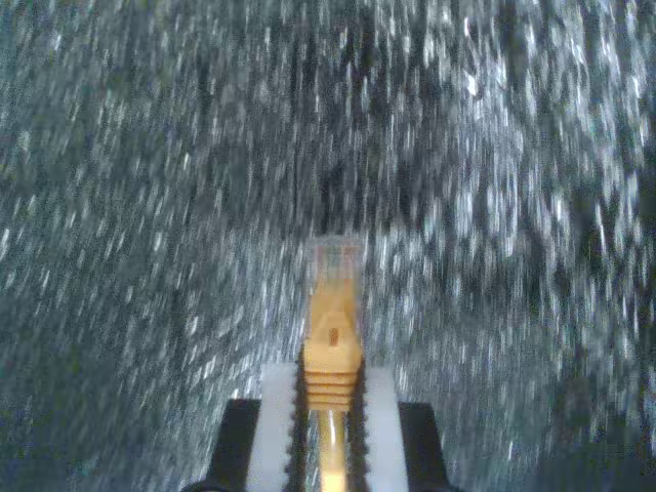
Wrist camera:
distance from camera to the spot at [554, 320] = 26 cm.
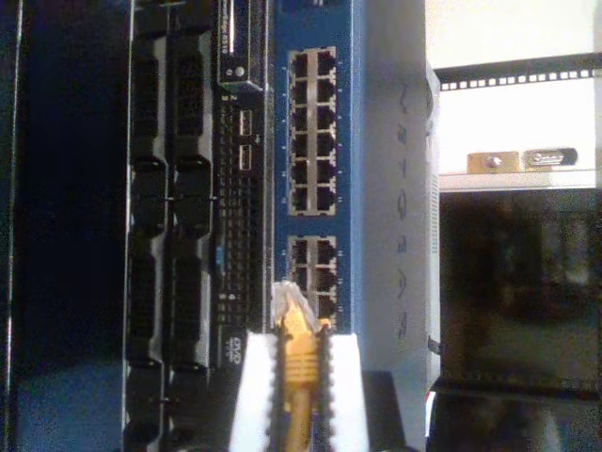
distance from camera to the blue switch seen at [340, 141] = 29 cm.
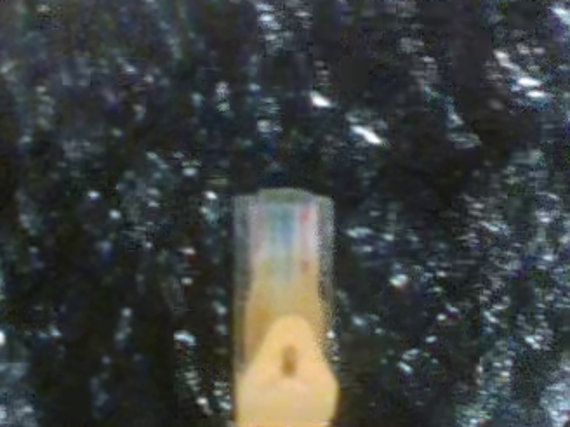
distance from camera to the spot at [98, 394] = 14 cm.
